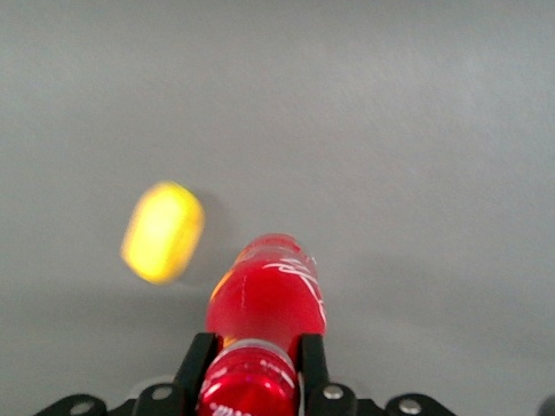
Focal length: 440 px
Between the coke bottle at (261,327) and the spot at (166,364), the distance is 295 mm.
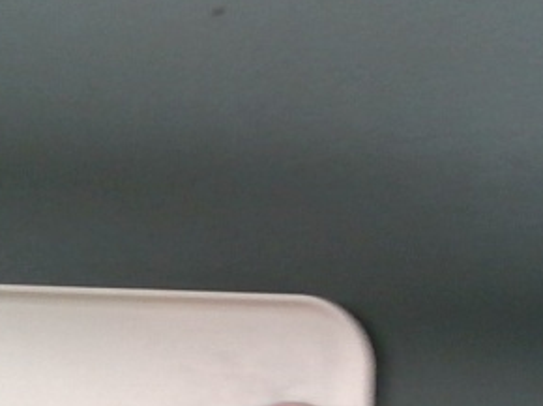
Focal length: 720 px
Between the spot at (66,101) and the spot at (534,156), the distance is 235 mm.
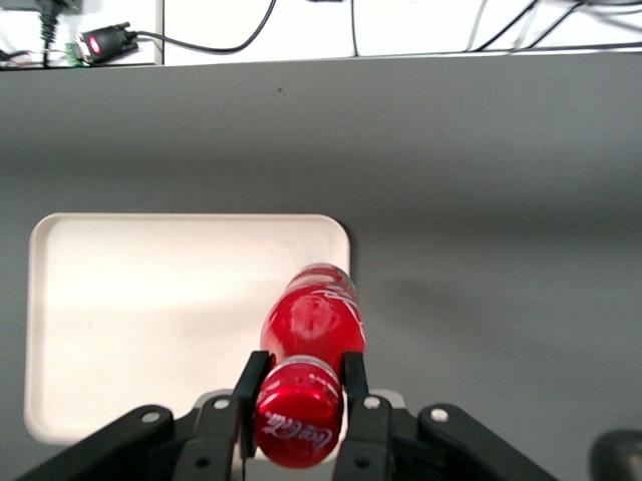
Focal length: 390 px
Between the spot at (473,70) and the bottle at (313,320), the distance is 365 mm.
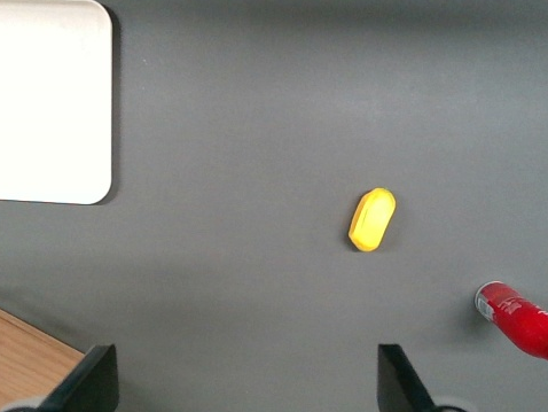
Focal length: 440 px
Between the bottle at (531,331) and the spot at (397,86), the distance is 324 mm.
